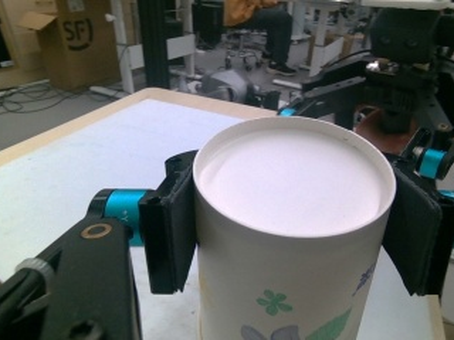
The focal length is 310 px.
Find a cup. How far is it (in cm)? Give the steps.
Pixel: (294, 180)
Endpoints: (197, 228), (383, 228)
Size in the image = 383 − 197 = 186 px
True size ≈ 4.8 cm
Distance = focal length × true size ÷ size in the image = 310 × 4.8 ÷ 186 = 8.0 cm
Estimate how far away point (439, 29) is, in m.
0.197
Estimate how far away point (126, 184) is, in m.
0.377
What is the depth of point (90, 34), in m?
2.259
